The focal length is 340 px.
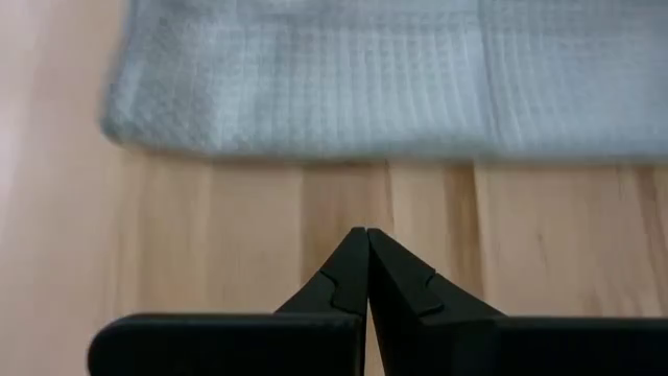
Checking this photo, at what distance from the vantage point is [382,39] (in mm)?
171

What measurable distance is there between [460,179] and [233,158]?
11.0 centimetres

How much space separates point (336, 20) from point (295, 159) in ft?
0.251

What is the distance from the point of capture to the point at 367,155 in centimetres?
16.2

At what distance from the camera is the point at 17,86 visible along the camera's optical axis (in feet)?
0.526

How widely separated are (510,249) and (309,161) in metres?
0.105

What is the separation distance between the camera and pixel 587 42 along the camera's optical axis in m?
0.173

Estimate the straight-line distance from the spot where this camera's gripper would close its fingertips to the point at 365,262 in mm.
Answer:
29

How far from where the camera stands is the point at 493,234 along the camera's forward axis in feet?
0.528

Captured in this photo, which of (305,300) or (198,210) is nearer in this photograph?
(305,300)

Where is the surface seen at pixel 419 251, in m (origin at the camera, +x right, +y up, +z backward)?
(0.038, -0.028, -0.158)

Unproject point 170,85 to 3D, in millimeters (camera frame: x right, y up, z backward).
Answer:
(-78, 49, -157)

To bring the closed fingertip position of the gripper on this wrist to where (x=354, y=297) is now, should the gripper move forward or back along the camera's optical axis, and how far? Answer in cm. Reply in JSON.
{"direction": "back", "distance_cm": 4.5}

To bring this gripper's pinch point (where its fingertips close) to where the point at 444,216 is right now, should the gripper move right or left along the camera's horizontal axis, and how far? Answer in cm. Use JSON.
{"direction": "right", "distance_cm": 4.1}

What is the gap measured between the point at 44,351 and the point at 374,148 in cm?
16.7

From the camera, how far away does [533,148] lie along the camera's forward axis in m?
0.167

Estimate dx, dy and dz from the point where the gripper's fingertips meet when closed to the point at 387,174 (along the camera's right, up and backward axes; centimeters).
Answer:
(1.4, 2.7, -5.4)

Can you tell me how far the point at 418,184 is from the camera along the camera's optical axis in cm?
16.3

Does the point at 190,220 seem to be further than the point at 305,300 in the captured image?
Yes

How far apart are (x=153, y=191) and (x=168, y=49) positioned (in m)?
0.068

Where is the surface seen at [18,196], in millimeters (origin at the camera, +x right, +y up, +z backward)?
(-144, -3, -151)

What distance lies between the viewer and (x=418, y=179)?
0.164 metres

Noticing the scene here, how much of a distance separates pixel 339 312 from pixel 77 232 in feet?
0.487

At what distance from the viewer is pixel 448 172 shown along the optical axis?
6.51 inches
